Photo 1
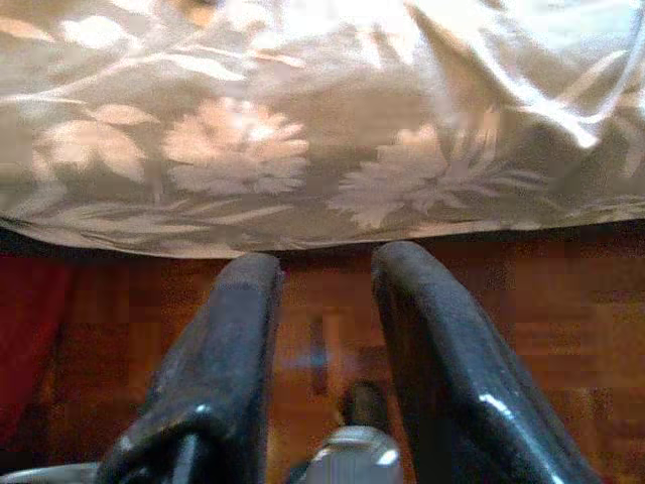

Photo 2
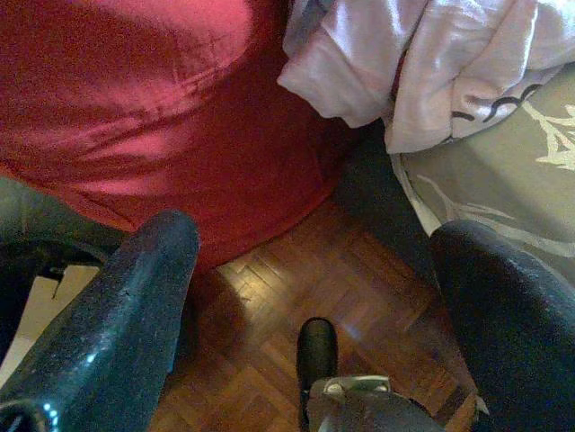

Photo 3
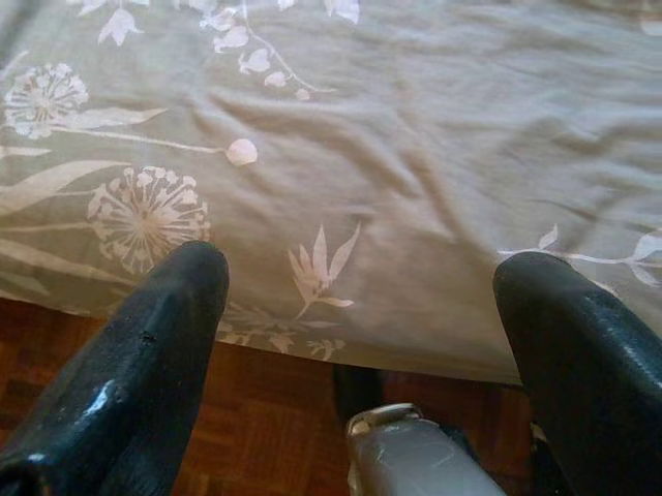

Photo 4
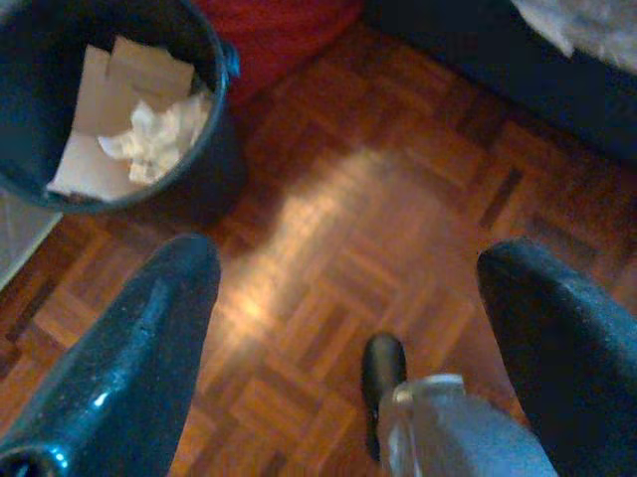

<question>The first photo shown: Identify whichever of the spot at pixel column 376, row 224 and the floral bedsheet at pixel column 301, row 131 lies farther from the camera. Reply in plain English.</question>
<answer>The spot at pixel column 376, row 224 is the farther one.</answer>
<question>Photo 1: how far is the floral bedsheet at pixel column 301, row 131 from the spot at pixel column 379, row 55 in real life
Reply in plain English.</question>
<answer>8.1 centimeters</answer>
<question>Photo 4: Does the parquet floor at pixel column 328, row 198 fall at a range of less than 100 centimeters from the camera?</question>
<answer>Yep.</answer>
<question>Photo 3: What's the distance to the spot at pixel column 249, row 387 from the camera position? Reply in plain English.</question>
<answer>The spot at pixel column 249, row 387 sits about 69.5 centimeters away.</answer>
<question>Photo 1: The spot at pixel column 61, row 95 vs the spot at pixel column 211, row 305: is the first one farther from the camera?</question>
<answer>Yep.</answer>
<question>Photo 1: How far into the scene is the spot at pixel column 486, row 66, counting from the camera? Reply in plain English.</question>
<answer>Its depth is about 29.8 centimeters.</answer>
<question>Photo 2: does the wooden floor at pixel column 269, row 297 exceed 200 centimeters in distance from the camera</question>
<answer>Nope.</answer>
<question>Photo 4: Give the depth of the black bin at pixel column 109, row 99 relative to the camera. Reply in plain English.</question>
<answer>It's about 55.9 centimeters away.</answer>
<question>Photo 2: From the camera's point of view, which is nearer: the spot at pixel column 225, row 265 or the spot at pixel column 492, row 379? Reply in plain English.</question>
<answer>That would be the spot at pixel column 492, row 379.</answer>
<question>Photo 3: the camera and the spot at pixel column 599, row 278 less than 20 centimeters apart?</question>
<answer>Nope.</answer>
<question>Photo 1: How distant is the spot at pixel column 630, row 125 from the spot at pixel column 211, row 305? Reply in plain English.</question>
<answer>Around 37.0 centimeters.</answer>
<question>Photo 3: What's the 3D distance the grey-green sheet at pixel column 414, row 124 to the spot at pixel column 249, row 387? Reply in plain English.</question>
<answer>approx 55.0 centimeters</answer>
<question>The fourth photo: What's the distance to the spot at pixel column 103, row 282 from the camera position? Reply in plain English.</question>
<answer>Somewhere near 70.2 centimeters.</answer>
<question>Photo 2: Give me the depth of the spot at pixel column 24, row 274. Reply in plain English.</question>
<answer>Somewhere near 48.1 centimeters.</answer>
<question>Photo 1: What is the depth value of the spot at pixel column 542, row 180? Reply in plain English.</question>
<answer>Roughly 38.5 centimeters.</answer>
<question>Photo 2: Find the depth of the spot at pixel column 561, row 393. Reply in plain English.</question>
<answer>It's about 5.7 centimeters away.</answer>
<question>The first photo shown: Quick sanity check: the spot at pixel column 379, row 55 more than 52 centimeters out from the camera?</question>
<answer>Nope.</answer>
